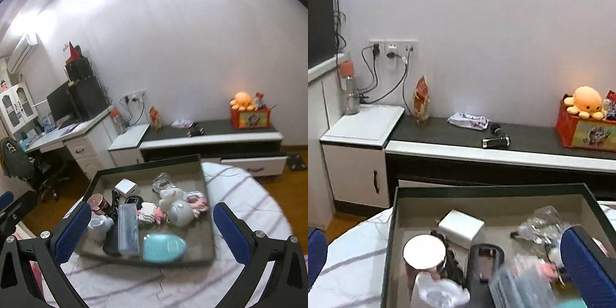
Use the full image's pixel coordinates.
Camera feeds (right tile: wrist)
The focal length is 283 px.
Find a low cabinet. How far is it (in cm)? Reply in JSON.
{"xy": [512, 157], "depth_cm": 114.4}
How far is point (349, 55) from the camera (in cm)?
134.6
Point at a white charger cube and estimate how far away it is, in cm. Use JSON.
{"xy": [460, 226], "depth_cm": 35.5}
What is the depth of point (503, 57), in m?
1.29
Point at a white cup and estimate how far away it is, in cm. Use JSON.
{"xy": [437, 304], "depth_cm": 23.1}
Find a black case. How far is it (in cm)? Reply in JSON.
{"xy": [479, 304], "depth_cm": 26.6}
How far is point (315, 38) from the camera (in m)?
1.10
